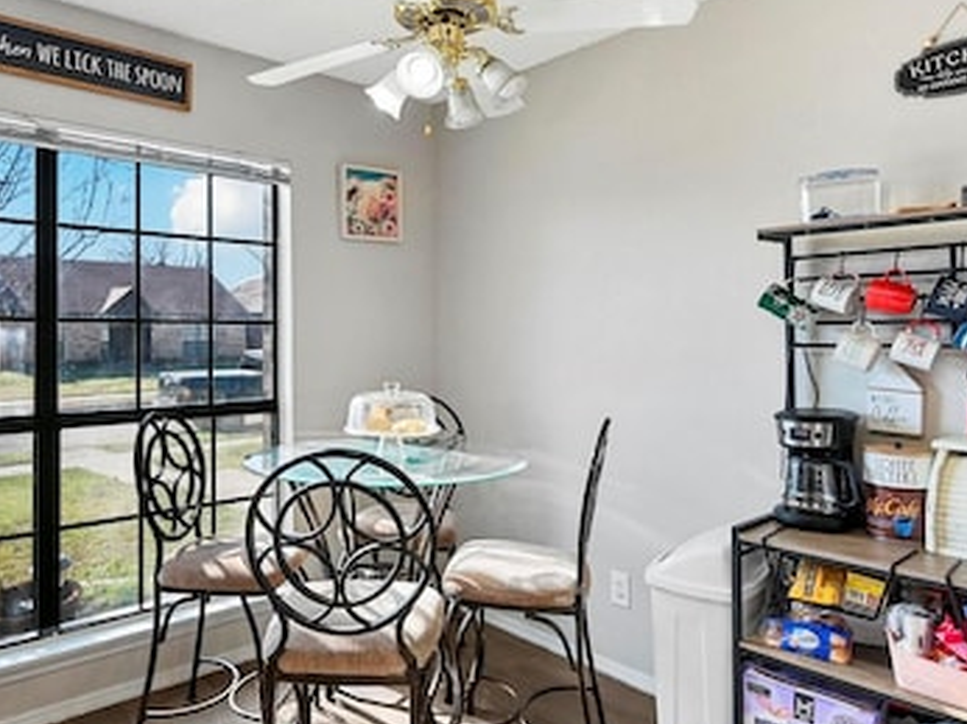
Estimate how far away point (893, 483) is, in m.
2.066
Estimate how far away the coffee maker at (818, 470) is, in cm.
214.3
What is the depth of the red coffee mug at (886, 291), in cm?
213.5
